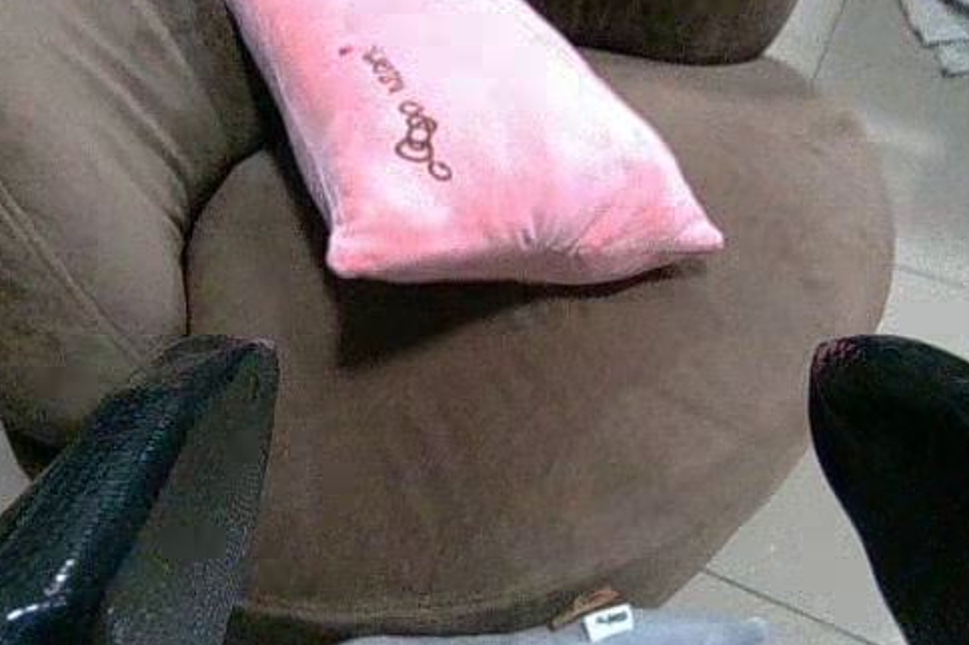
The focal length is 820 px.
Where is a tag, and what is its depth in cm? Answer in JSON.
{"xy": [613, 621], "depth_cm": 47.8}
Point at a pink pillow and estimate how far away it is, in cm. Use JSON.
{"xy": [467, 151], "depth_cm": 46.3}
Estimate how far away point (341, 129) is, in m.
0.48
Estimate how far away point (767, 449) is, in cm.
54.4
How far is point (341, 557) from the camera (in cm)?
48.1
